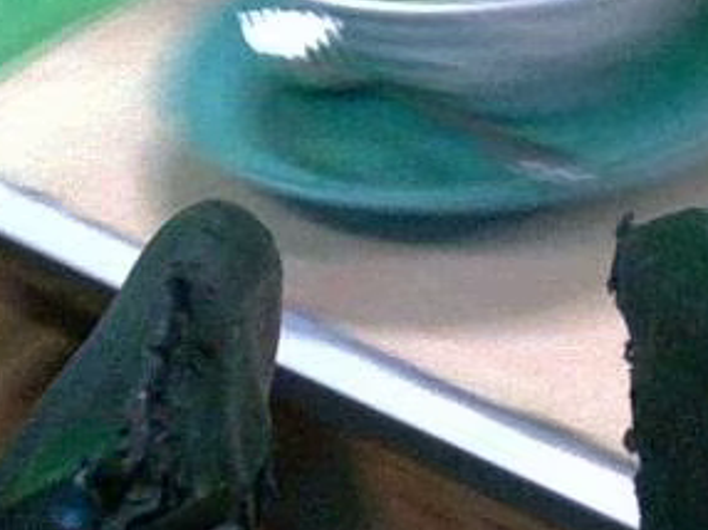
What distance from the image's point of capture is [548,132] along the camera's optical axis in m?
0.280

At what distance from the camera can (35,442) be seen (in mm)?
65

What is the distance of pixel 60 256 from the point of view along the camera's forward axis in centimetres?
33.5

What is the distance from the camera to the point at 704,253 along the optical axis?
3.23 inches

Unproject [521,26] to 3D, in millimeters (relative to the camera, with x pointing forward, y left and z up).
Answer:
(255, -43, 62)

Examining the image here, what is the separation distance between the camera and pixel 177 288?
0.257 ft

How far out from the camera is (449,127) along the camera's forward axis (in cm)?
29.7

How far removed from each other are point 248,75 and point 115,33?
0.121 meters

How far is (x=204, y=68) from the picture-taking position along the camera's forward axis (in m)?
0.348

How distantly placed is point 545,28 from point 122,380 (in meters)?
0.210

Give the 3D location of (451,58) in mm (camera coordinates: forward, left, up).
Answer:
(270, -27, 57)

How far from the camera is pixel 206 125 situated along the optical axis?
318 millimetres

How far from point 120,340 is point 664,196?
0.220 metres

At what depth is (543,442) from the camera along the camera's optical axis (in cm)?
22.7

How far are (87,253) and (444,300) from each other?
0.432ft

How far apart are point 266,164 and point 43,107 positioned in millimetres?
150

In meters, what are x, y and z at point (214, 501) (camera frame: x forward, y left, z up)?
(0.070, 0.010, -0.016)
